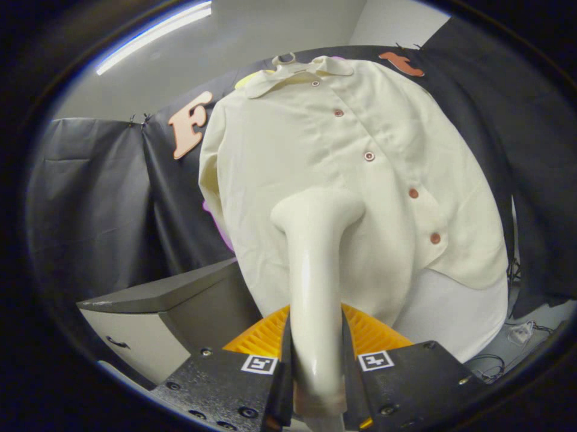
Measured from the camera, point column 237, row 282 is 9.5 in away.
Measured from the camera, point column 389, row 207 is 8.6 in away.
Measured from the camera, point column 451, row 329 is 6.4 in away.
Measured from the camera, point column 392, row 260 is 8.1 in away.
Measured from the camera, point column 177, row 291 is 5.8 in away.
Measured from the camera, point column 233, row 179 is 10.8 in away.
